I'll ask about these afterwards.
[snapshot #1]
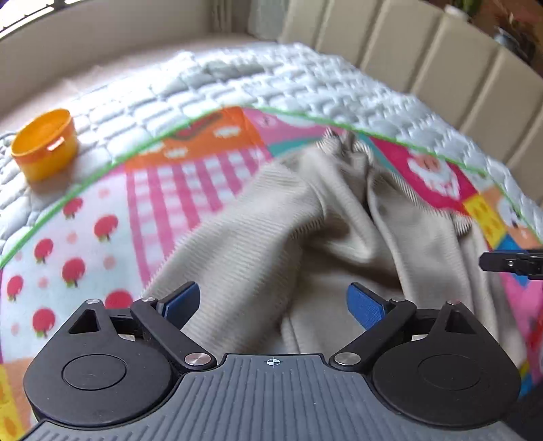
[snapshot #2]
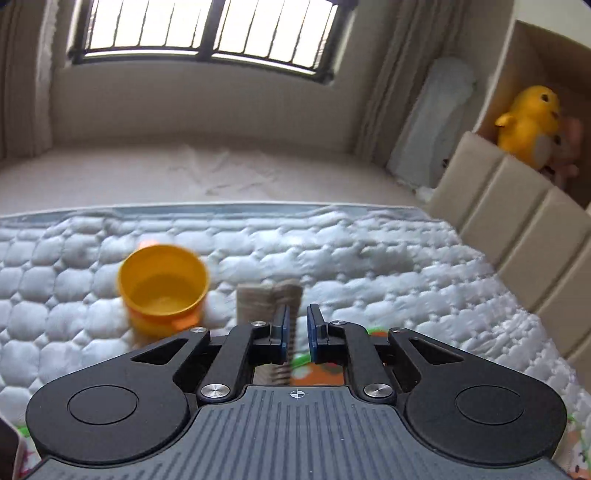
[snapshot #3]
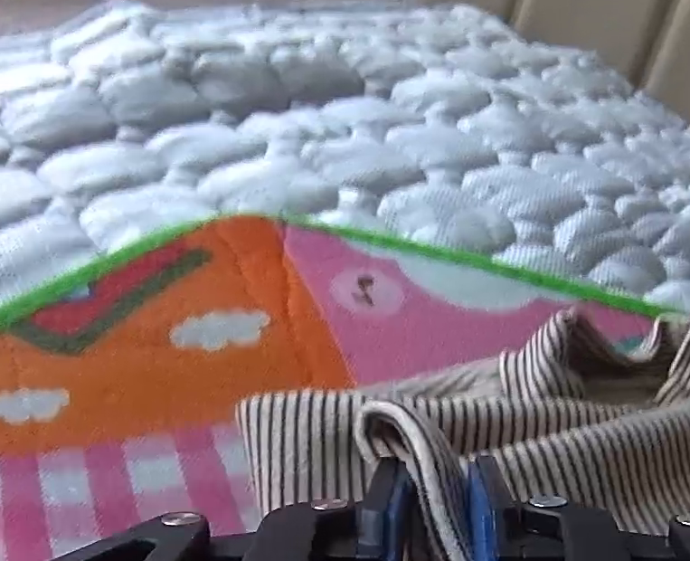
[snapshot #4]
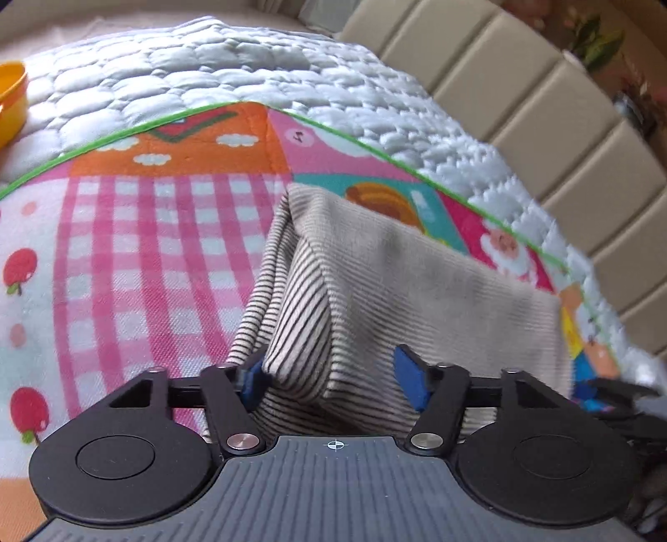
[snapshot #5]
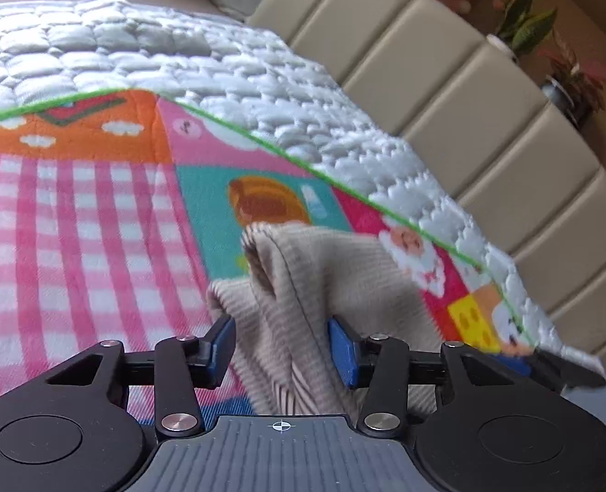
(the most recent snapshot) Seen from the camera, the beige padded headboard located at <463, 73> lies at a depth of 60.4 centimetres.
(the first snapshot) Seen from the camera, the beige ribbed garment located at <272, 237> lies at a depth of 19.6 centimetres.
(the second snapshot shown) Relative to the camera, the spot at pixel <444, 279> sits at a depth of 55.9 centimetres.
